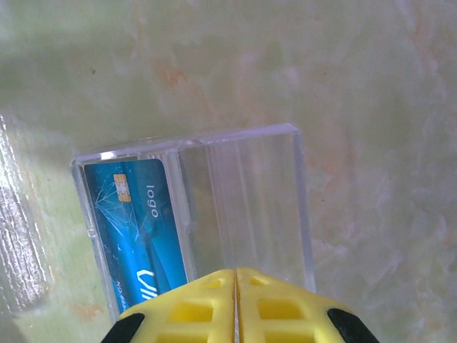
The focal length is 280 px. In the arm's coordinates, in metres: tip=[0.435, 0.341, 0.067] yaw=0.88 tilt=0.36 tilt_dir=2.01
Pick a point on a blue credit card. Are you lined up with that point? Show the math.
Blue credit card: pixel (129, 189)
Going straight down, the gripper lands at: (219, 234)
Error right in the image ≈ -0.035 m
Error up in the image ≈ 0.030 m
Image right, in the arm's axes = (cos(yaw), sin(yaw)) = (cos(0.88), sin(0.88)) = (0.637, 0.771)
Image up, in the arm's axes = (-sin(yaw), cos(yaw)) = (-0.771, 0.637)
Move = error right × image right + error up × image up = -0.035 × (0.637, 0.771) + 0.030 × (-0.771, 0.637) = (-0.045, -0.008) m
Goal = tip + move = (0.435, 0.341) + (-0.045, -0.008) = (0.390, 0.333) m
Length of the move = √((-0.045)² + (-0.008)²) = 0.046 m
Lined up (within 0.02 m)? 0.046 ≥ 0.02, so no
